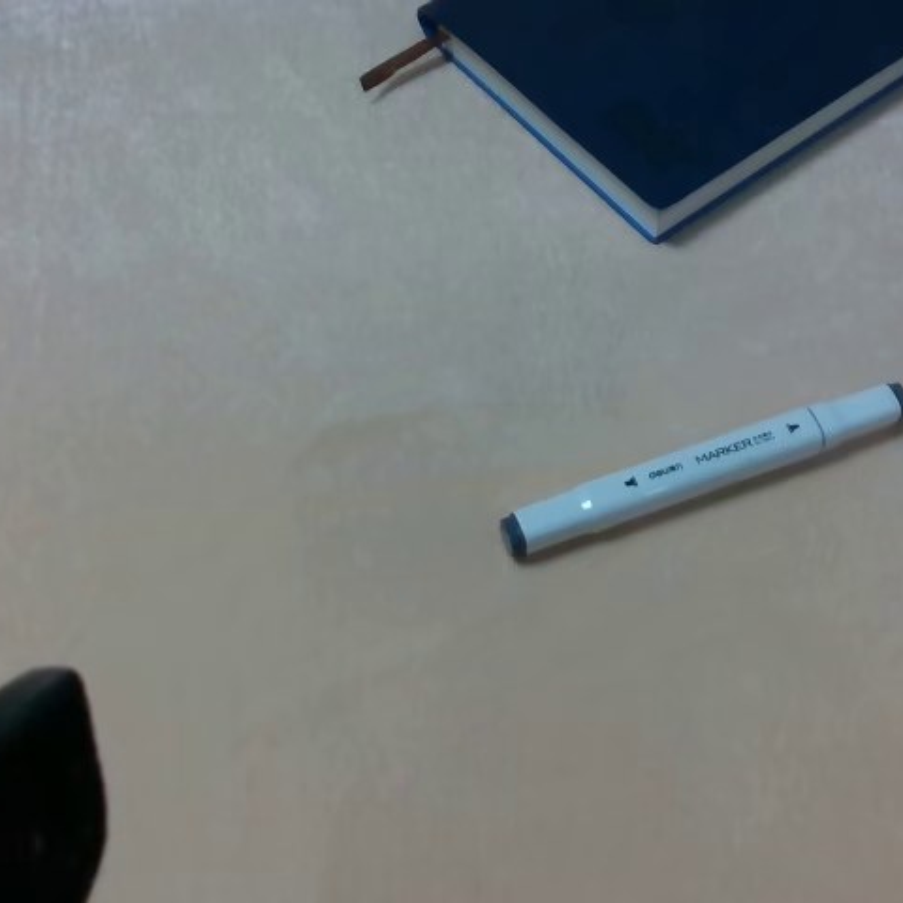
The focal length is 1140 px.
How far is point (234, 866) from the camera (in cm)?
31.9
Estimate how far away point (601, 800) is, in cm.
33.2
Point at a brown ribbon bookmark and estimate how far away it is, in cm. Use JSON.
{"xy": [407, 57], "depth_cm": 47.5}
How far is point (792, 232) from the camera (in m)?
0.45
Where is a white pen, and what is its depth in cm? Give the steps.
Pixel: (633, 493)
Edges: (698, 445), (714, 490)
Span in pixels = sqrt((714 - 698)**2 + (490 - 445)**2) = 48 px
Physical span ~ 1.6 cm
Depth = focal length * physical span / span in pixels = 1140 * 1.6 / 48 = 38.0 cm
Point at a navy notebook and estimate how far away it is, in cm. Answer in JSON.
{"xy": [670, 102], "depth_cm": 46.2}
